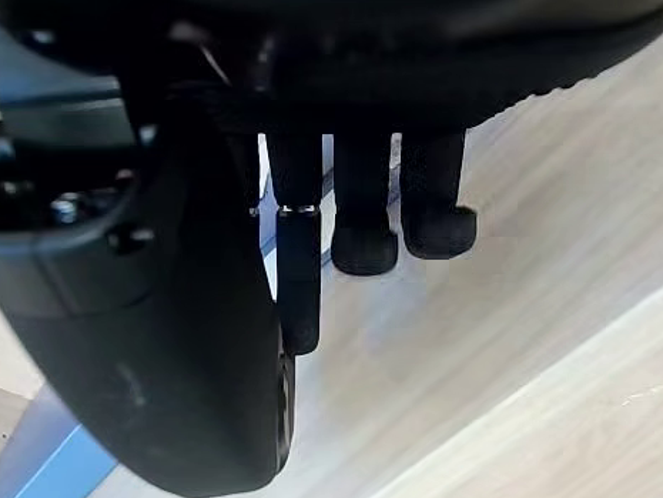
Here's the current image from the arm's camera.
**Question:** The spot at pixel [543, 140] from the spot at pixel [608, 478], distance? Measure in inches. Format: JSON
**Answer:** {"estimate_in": 3}

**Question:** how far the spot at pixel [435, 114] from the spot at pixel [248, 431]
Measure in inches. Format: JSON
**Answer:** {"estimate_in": 2}

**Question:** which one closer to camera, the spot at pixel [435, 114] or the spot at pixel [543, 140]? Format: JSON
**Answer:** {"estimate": "spot at pixel [435, 114]"}

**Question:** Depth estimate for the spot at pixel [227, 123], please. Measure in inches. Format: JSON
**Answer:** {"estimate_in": 3}

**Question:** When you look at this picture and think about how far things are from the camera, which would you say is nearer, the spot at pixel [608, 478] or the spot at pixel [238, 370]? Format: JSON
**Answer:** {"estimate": "spot at pixel [238, 370]"}

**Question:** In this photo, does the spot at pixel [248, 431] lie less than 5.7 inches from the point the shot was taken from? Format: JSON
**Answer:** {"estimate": true}

